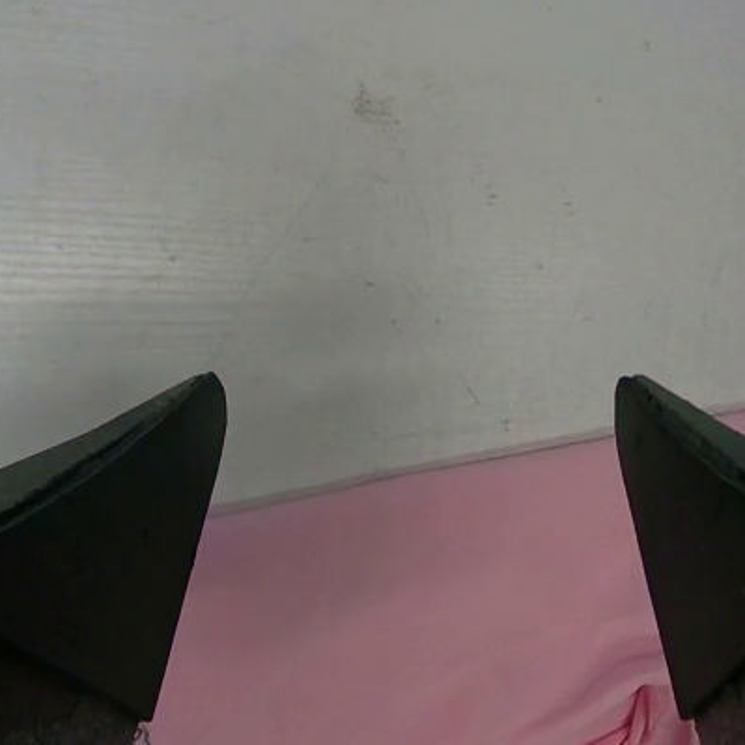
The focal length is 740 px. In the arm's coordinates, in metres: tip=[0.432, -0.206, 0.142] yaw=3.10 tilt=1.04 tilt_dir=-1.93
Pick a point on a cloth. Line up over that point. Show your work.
Cloth: at (452, 605)
Going straight down, the gripper lands at: (274, 370)
Gap right in the image ≈ 0.070 m
Gap up in the image ≈ -0.090 m
Image right, in the arm's axes = (cos(yaw), sin(yaw)) = (cos(3.10), sin(3.10)) = (-0.999, 0.042)
Image up, in the arm's axes = (-sin(yaw), cos(yaw)) = (-0.042, -0.999)
Move = gap right × image right + gap up × image up = 0.070 × (-0.999, 0.042) + (-0.090) × (-0.042, -0.999) = (-0.066, 0.093) m
Goal = tip + move = (0.432, -0.206) + (-0.066, 0.093) = (0.366, -0.113) m
Distance to move = √((-0.066)² + 0.093²) = 0.114 m
Lined up before the move (within 0.02 m)? 0.114 ≥ 0.02, so no
